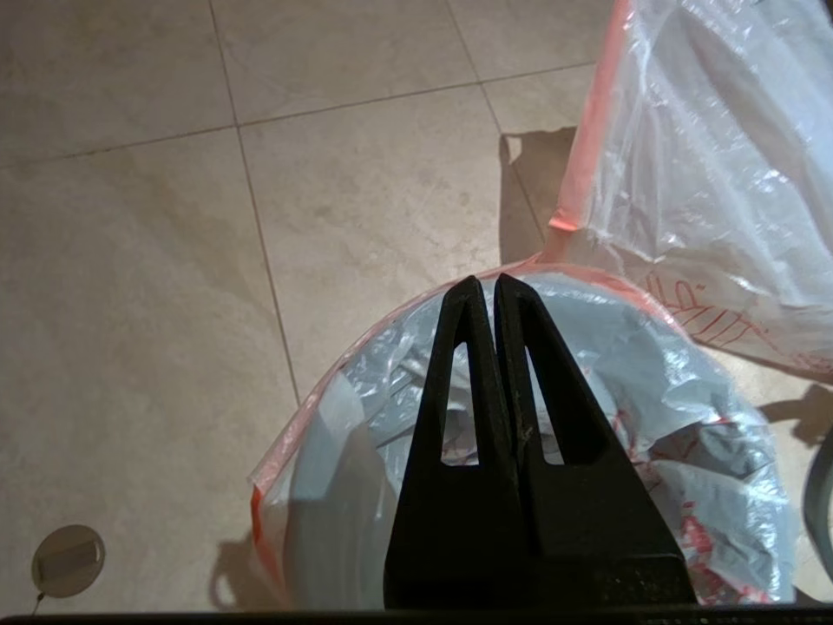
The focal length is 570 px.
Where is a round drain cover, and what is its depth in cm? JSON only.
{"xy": [69, 556], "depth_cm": 50.3}
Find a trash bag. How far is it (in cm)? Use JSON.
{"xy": [737, 200], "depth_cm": 44.7}
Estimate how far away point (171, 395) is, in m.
0.56
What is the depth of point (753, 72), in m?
0.41
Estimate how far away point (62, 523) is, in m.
0.51
